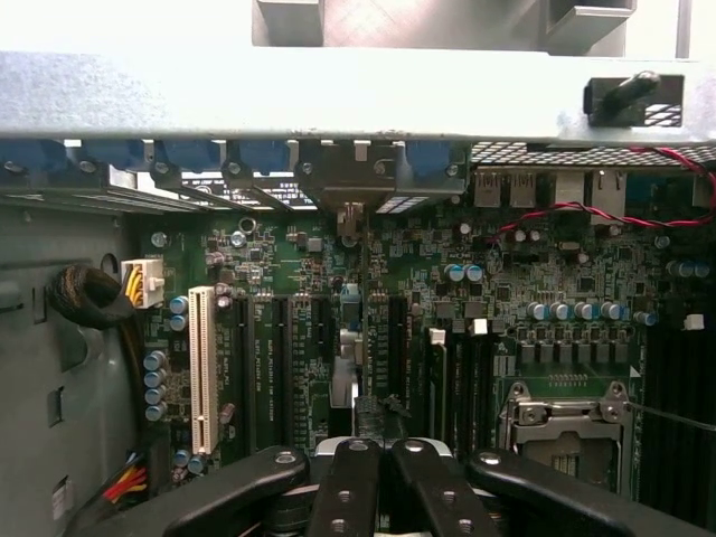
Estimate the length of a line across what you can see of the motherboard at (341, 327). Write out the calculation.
Actual size ≈ 27.3 cm
Edge pixels: (146, 322), (646, 337)
Size in pixels = √((646 - 146)² + (337 - 322)²) = 500 px
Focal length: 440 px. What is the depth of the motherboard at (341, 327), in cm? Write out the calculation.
Distance = focal length × actual size / size in pixels = 440 × 27.3 / 500 = 24.0 cm
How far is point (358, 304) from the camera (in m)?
0.177
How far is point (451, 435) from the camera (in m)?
0.239
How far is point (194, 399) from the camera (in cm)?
22.6
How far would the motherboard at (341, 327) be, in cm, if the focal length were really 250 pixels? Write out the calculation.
Distance = focal length × actual size / size in pixels = 250 × 27.3 / 500 = 13.7 cm
